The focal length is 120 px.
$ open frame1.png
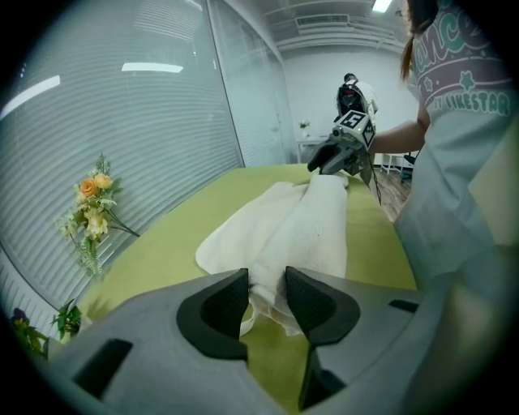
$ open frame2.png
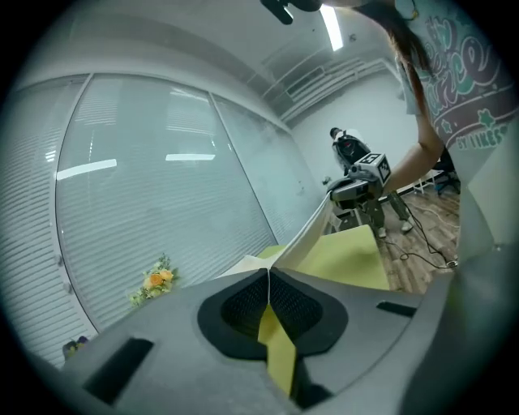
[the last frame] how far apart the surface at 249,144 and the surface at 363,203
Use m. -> 1.127 m
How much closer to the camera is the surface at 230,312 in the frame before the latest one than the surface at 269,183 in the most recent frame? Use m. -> 1.057 m
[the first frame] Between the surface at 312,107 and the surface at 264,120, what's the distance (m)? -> 1.666 m
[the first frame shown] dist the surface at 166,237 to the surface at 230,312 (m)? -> 0.277 m
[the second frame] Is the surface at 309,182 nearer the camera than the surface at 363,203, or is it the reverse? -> the surface at 363,203
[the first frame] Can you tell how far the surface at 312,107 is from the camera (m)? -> 1.901 m
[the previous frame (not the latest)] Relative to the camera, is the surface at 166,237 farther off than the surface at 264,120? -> no
